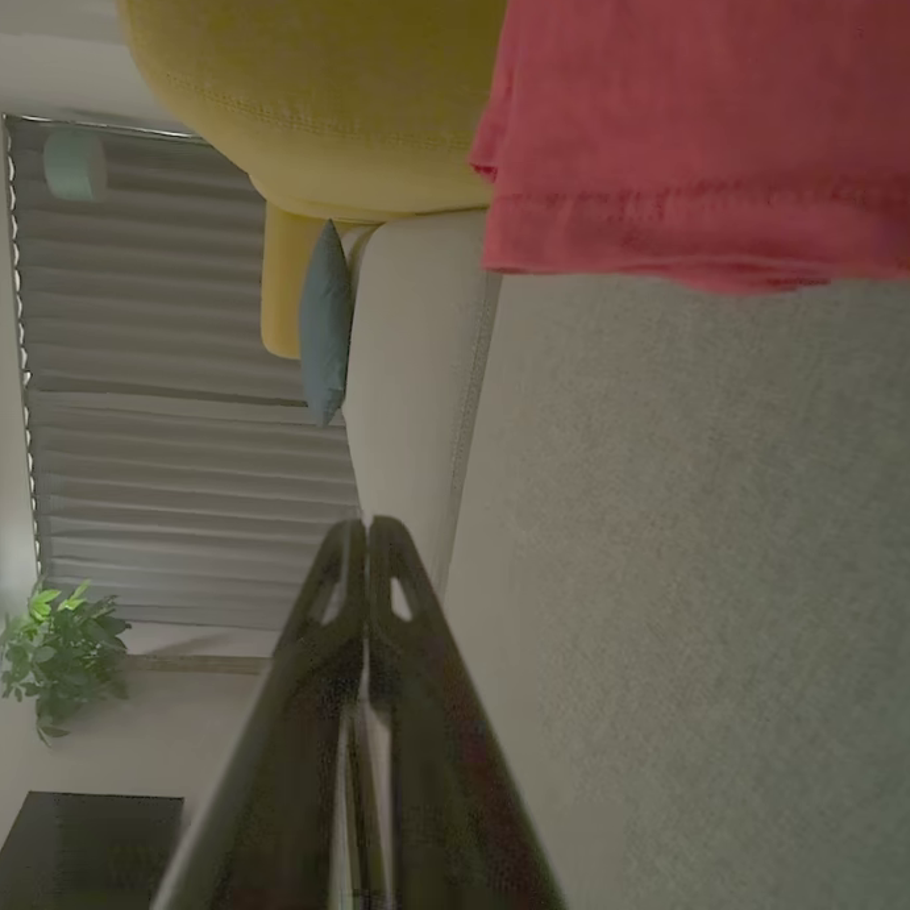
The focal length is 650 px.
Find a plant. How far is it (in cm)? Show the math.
Position in the image: (63, 648)
Opposite edges: (3, 694), (117, 619)
Apparent size = √((117 - 3)² + (694 - 619)²) = 136 px
Actual size ≈ 74.6 cm
Depth = focal length · actual size / apparent size = 650 · 74.6 / 136 = 356.5 cm
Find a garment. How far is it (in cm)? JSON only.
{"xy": [777, 124], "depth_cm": 9.7}
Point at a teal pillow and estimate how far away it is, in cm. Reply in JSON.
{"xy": [327, 293], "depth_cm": 175.5}
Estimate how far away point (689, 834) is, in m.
0.187
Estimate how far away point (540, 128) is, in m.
0.142
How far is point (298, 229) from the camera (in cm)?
260.0
